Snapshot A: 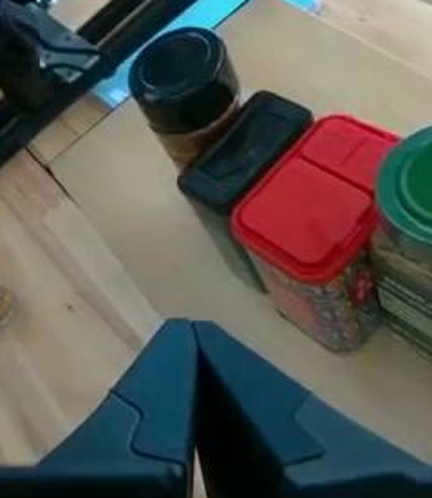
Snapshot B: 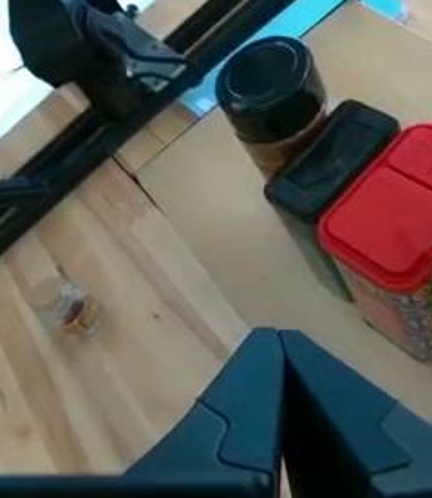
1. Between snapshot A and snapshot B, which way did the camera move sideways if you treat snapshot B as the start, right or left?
Right.
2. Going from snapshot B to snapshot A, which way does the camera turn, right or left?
Right.
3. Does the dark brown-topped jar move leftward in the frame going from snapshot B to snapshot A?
Yes.
